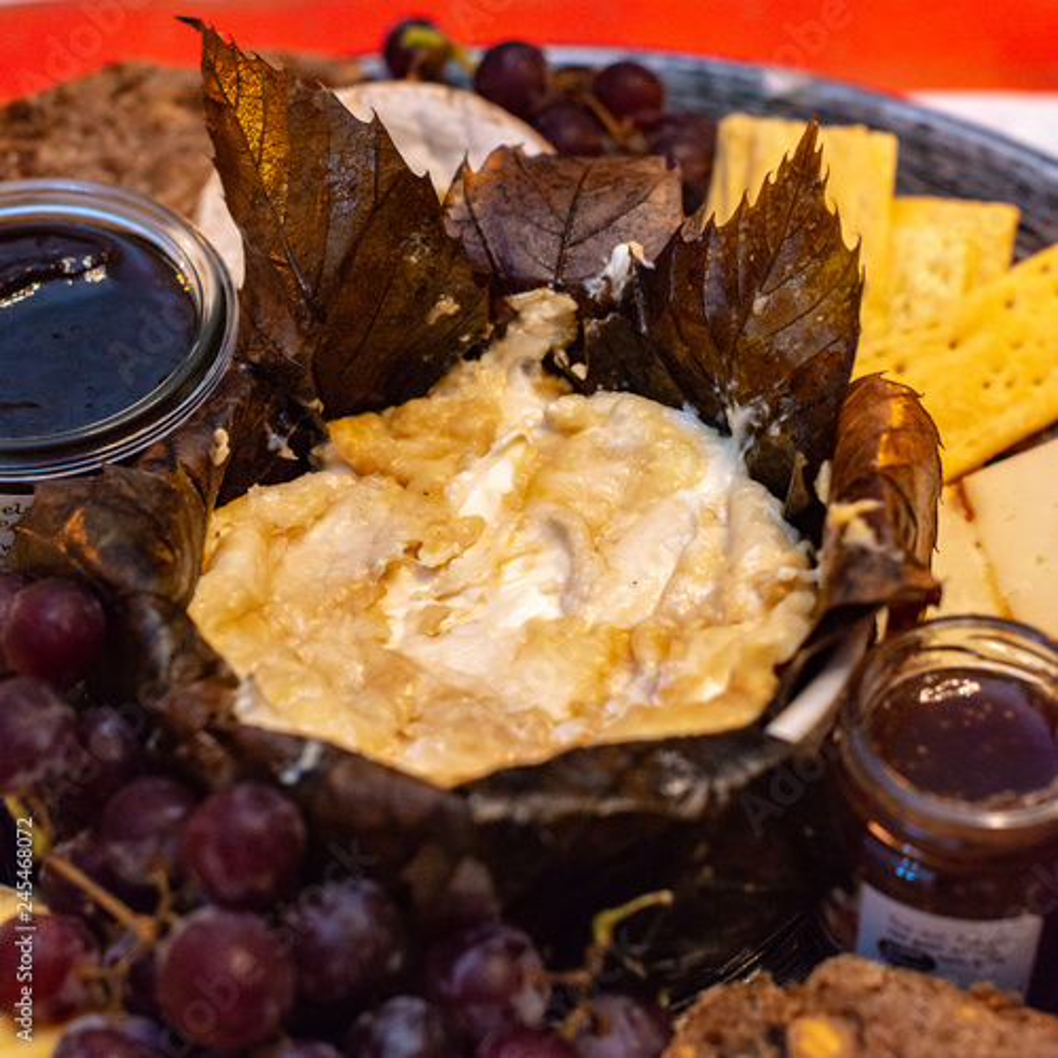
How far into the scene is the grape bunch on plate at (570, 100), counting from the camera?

About 0.428 metres from the camera.

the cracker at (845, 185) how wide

Close to 0.045 metres.

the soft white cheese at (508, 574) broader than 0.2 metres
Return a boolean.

false

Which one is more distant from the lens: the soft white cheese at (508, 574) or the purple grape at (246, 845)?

That's the soft white cheese.

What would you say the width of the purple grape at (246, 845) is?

Best guess: 0.018 metres.

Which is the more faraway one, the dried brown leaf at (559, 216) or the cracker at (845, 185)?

The cracker.

